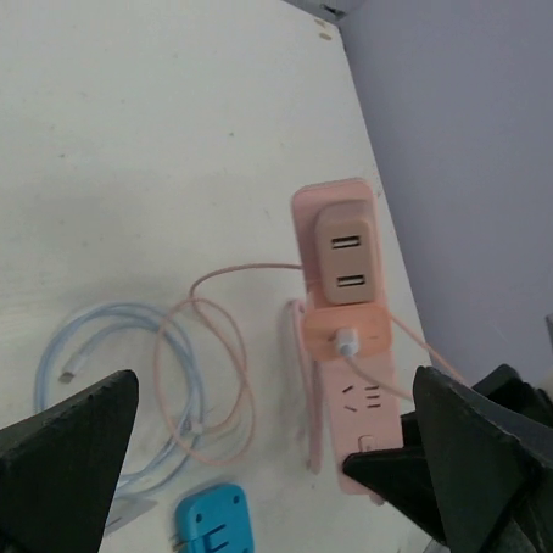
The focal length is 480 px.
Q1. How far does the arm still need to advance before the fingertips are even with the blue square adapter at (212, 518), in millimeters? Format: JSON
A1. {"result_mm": 28}

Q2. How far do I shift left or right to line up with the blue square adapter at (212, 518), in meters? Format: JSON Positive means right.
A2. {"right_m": -0.06}

